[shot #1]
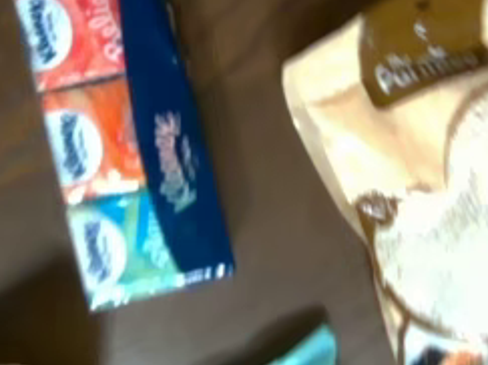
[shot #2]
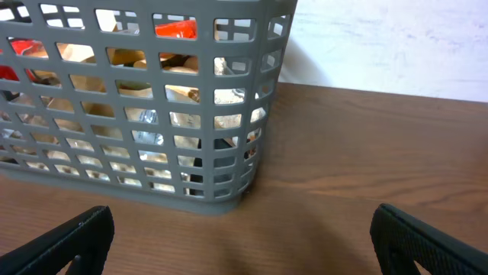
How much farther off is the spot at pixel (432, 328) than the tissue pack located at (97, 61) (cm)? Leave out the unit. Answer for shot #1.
5.9
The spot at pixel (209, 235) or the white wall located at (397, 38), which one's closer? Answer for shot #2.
spot at pixel (209, 235)
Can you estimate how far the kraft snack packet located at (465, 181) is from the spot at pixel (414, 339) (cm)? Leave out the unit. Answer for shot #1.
9.0
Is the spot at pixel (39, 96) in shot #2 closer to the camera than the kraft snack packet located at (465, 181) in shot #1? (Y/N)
Y
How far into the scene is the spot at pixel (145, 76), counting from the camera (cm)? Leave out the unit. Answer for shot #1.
30.0
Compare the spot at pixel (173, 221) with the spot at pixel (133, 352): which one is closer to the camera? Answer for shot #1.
spot at pixel (173, 221)
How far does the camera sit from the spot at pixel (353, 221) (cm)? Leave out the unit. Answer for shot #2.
29.0
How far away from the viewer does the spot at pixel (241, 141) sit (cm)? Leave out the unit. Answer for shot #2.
20.7
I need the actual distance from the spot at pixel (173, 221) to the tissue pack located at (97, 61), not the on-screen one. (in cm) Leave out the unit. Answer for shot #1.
8.3
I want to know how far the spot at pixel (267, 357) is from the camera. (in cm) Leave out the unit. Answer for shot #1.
37.1
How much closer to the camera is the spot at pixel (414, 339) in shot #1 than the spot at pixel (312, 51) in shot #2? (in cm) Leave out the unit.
20.2
